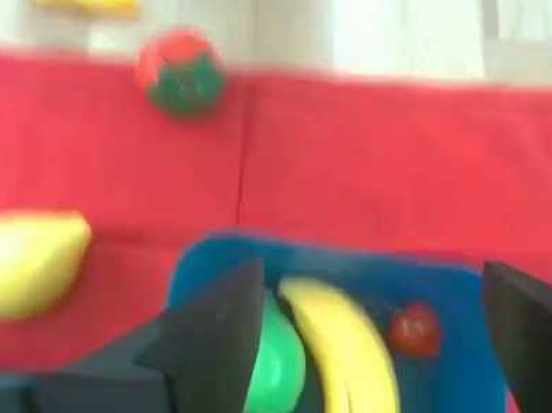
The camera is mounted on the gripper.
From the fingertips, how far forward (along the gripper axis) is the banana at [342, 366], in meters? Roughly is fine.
~0.06 m
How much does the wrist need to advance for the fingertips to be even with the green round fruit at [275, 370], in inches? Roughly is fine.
~2 in
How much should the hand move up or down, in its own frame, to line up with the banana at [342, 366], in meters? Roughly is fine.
0.07 m down
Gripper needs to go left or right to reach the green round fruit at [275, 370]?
left
